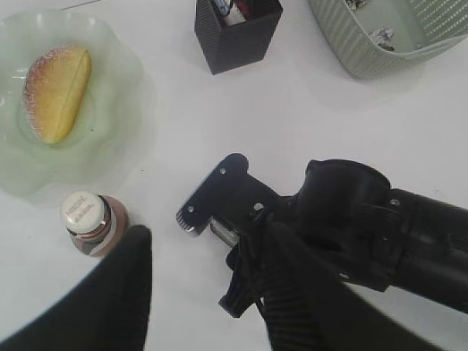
Question: Could you tell me how far apart the pen holder located at 231,47 and the bread located at 58,76 really are? I need it in cm.
Answer: 19.5 centimetres.

Question: What would the bread located at 58,76 measure tip to tip? I need it in cm.
Answer: 10.8 centimetres.

Question: Where along the depth axis is the pen holder located at 231,47, counting from the camera? I need it in cm.
Answer: 50.3 centimetres.

